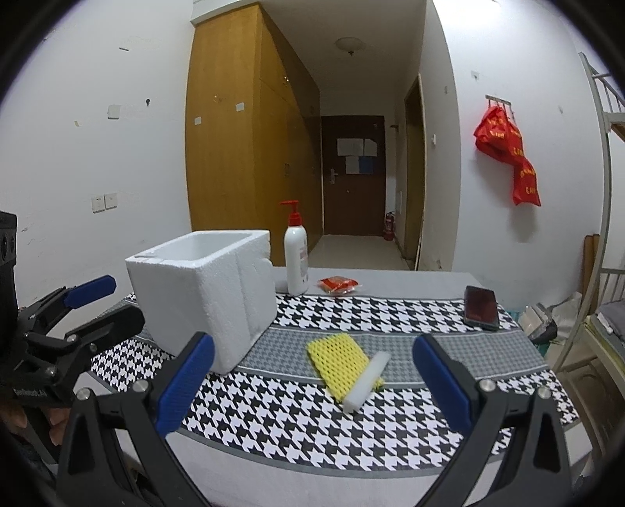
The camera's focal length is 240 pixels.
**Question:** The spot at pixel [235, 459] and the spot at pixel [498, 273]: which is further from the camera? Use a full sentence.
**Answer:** Between the spot at pixel [498, 273] and the spot at pixel [235, 459], the one that lies farther from the camera is the spot at pixel [498, 273].

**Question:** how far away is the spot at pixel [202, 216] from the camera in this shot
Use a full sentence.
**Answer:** Looking through the camera, the spot at pixel [202, 216] is about 163.4 centimeters away.

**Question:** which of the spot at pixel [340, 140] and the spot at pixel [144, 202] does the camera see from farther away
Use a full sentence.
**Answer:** Comparing the spot at pixel [340, 140] with the spot at pixel [144, 202], the object at greater depth is the spot at pixel [340, 140].

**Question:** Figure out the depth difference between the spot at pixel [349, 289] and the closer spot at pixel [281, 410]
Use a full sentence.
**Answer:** The spot at pixel [349, 289] sits deeper in the scene than the spot at pixel [281, 410], by 26.0 centimeters.

